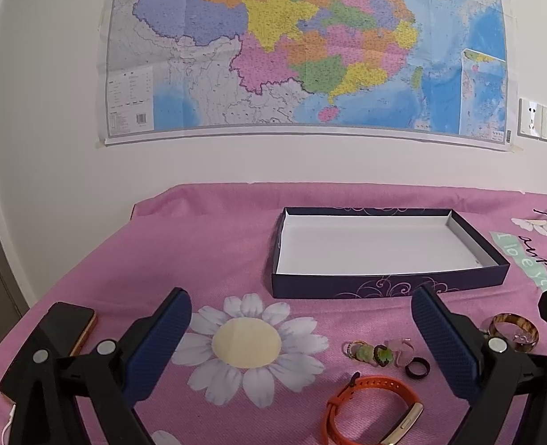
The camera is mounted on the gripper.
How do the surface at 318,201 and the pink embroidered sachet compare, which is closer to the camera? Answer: No pink embroidered sachet in view, so I can't say.
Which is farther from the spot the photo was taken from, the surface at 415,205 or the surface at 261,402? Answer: The surface at 415,205 is deeper.
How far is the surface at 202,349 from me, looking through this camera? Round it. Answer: Depth: 22 cm.
